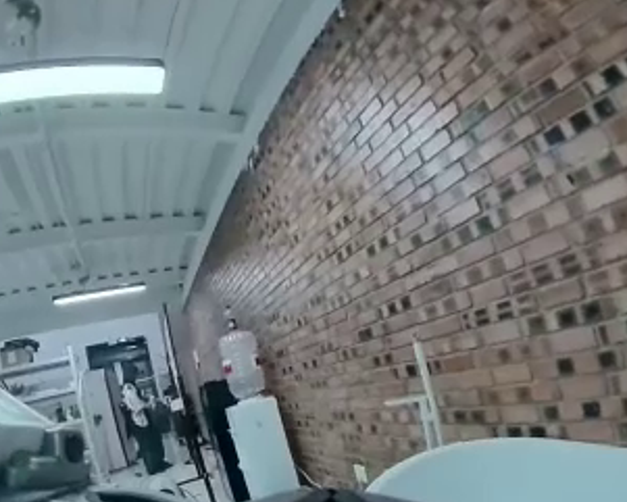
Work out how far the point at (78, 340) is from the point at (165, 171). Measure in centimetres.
282.5 cm.

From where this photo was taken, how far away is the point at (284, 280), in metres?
1.810 m.

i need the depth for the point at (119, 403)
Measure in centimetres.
380.4 cm.

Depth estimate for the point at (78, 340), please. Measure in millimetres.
3707 mm.

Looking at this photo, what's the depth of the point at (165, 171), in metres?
2.705 m.

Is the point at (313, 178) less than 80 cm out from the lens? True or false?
False.

